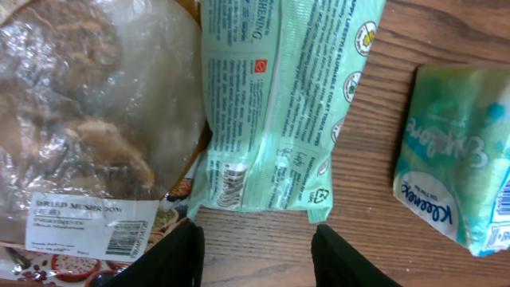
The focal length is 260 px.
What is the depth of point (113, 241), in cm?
12.4
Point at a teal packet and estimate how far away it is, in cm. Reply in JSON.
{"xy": [450, 183], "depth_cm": 11.2}
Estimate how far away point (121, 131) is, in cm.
11.2
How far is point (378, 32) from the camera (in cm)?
12.8
